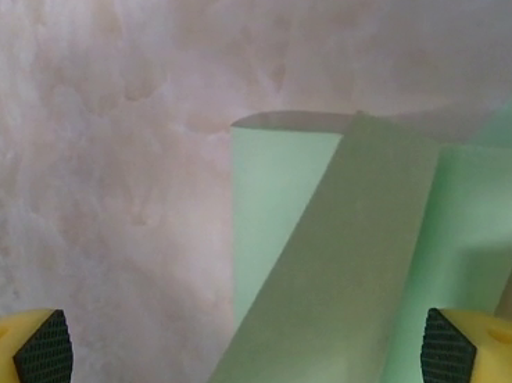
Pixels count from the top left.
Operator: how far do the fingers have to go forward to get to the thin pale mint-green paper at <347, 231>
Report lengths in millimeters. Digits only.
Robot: 12
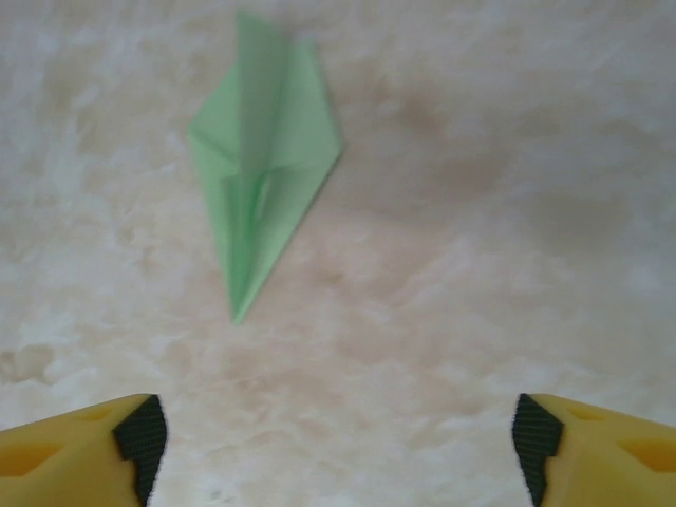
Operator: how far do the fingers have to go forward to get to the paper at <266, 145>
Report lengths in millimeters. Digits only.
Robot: 234
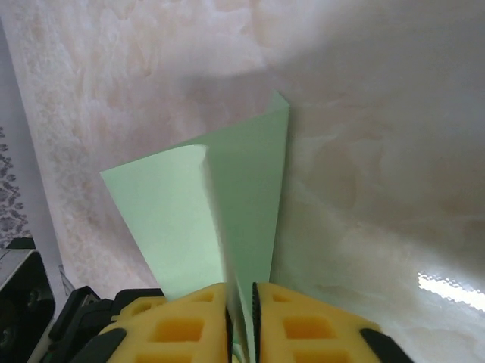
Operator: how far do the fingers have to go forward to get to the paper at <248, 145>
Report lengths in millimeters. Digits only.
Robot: 42
